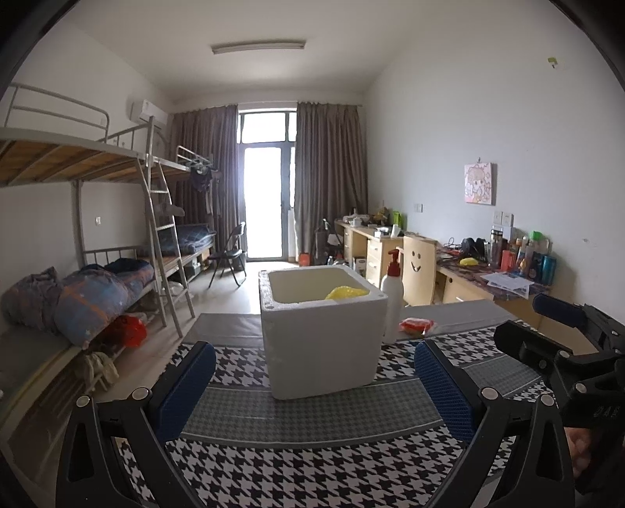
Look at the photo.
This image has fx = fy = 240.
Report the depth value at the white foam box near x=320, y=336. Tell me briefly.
30.9 cm.
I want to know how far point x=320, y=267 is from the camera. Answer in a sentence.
It's about 45.8 cm away.
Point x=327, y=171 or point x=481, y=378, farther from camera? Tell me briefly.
Point x=327, y=171, by depth.
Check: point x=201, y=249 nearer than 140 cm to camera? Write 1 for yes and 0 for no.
0
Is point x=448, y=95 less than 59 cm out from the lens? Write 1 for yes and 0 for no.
0
